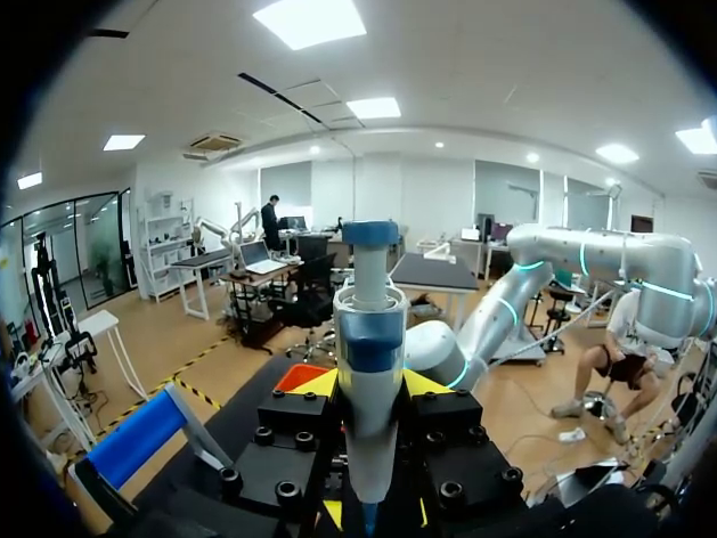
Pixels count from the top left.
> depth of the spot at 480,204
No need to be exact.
I'd say 461 cm.
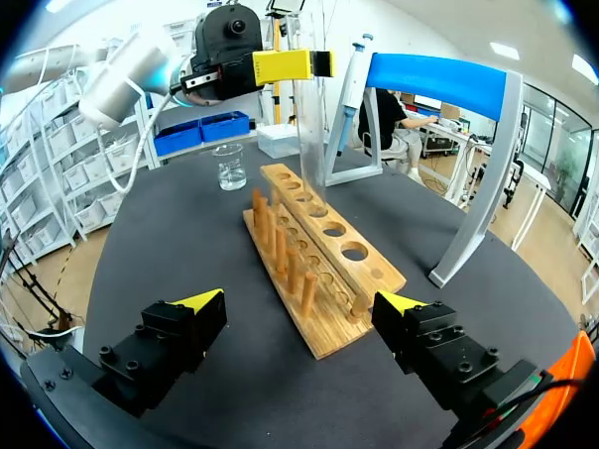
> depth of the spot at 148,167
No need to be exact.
I'd say 158 cm.
